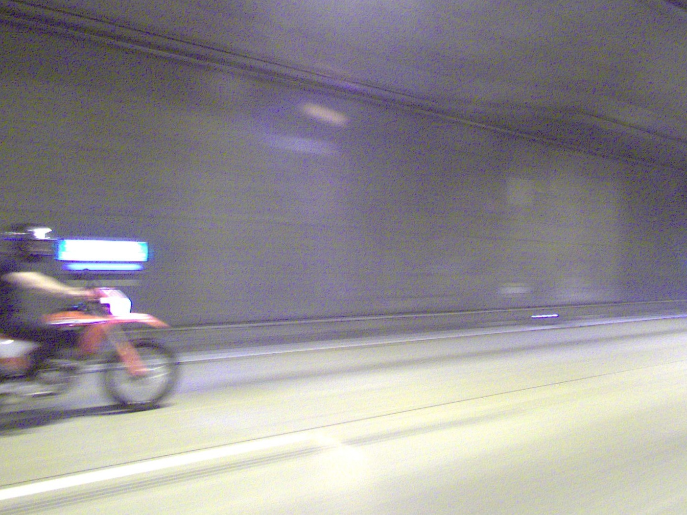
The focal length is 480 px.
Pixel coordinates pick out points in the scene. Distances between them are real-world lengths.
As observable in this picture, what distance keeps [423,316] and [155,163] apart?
6491 millimetres

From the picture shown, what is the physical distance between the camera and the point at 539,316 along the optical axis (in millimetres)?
12284

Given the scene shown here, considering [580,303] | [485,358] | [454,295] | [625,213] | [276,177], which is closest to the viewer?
[485,358]

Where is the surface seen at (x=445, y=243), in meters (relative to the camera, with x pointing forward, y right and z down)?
(11.86, 2.50, -0.33)

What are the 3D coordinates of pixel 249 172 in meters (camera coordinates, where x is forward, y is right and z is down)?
(9.15, -1.79, -1.55)

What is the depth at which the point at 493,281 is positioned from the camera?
12859 mm

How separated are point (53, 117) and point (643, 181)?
1733 centimetres

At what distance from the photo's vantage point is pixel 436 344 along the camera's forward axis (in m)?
8.46

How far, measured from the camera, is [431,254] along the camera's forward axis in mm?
11663

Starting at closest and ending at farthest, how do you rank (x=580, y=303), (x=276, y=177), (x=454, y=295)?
1. (x=276, y=177)
2. (x=454, y=295)
3. (x=580, y=303)

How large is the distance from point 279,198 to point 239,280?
5.70ft

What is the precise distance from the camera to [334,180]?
10.2 metres

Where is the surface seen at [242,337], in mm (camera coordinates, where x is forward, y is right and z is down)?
(8202, -1723, 1311)

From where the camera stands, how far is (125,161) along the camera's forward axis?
8.02m

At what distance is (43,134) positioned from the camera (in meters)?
7.40

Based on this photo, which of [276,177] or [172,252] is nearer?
[172,252]

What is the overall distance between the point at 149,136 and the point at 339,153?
375 centimetres

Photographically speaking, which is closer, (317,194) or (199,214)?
(199,214)

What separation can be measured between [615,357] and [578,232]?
26.5ft

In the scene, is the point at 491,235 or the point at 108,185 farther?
the point at 491,235

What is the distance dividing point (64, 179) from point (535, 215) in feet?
38.1

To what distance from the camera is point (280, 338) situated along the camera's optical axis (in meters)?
8.50

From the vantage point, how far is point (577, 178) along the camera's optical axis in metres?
14.7
